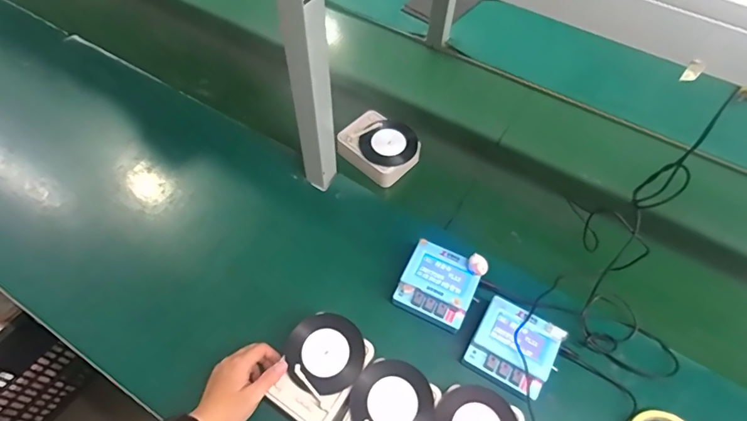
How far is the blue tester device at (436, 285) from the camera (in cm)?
63.8
